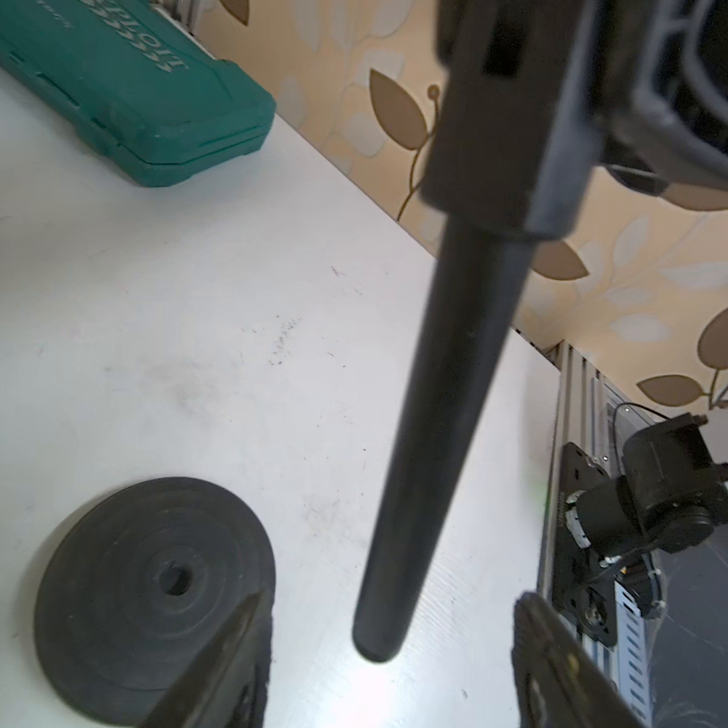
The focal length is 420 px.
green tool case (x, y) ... [105, 79]
